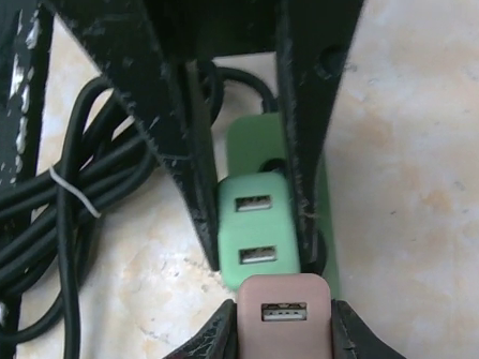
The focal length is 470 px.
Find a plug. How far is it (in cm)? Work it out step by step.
Location: (257, 233)
Edges: (219, 235), (293, 225)
Size in pixels = sqrt((293 - 219)^2 + (235 - 225)^2) = 75 px
Real size: about 2.5 cm
Depth = focal length * real size / size in pixels = 470 * 2.5 / 75 = 15.7 cm
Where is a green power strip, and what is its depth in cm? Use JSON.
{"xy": [254, 133], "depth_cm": 21.1}
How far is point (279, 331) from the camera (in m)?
0.113
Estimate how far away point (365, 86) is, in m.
0.244
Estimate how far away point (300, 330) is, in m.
0.113
